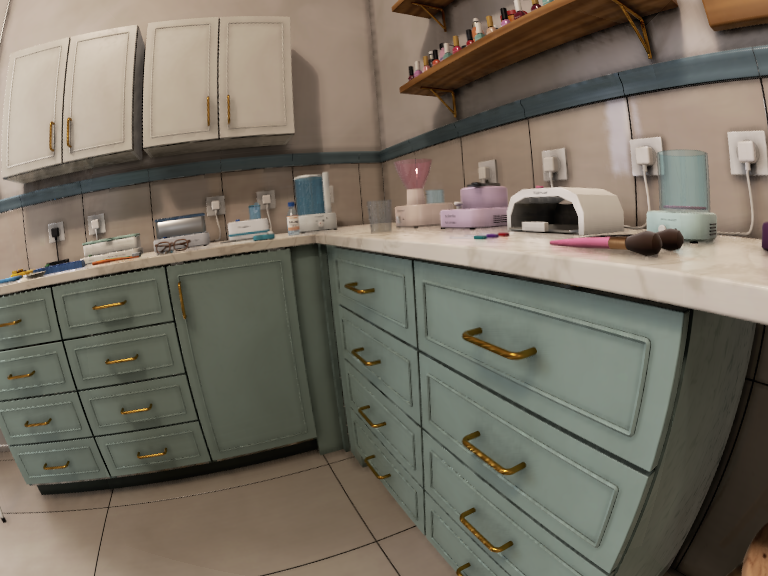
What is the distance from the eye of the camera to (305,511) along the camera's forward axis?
1.09 m

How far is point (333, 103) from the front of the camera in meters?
1.69

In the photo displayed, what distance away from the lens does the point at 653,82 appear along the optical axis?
23.02 inches

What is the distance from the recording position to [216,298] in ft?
3.77

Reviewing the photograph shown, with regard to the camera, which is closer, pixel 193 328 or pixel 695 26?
pixel 695 26

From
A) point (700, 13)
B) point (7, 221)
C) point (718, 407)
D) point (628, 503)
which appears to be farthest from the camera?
point (7, 221)

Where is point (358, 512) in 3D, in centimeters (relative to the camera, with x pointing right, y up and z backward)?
(-8.2, -72.5, -108.4)

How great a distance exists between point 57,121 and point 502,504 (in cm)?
183.3

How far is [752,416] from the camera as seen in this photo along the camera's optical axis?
18.99 inches

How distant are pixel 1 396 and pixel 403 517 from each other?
147.2 centimetres

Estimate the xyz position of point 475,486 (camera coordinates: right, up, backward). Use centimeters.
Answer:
(16.5, -35.8, -61.0)

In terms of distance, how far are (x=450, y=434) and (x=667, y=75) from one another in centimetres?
85.9

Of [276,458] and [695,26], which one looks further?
[276,458]

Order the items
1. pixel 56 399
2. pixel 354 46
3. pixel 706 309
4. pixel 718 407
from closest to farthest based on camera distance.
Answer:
pixel 706 309, pixel 718 407, pixel 56 399, pixel 354 46

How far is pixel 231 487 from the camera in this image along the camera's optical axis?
1.20 metres

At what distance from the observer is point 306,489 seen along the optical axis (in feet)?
3.95

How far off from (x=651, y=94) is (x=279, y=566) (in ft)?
4.95

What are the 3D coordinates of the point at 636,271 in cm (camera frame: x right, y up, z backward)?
(22.7, 1.5, -29.1)

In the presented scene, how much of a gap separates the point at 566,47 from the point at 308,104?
4.021ft

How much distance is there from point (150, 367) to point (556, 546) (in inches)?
47.93

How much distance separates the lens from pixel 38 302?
0.88 meters

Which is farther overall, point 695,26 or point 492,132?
point 492,132

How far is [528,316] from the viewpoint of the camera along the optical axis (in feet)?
1.49
